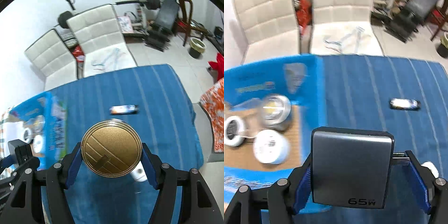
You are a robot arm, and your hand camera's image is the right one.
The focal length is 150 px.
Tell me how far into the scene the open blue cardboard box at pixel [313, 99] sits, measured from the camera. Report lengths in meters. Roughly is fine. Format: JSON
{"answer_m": 0.25}

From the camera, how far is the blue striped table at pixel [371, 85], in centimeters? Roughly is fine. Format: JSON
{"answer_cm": 35}

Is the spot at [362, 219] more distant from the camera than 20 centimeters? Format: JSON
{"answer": true}

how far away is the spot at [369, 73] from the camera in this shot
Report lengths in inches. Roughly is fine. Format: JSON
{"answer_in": 14}

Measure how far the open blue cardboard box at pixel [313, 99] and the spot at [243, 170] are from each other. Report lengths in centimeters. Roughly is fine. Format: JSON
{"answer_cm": 24}

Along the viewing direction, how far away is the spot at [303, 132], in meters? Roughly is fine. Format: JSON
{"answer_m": 0.30}

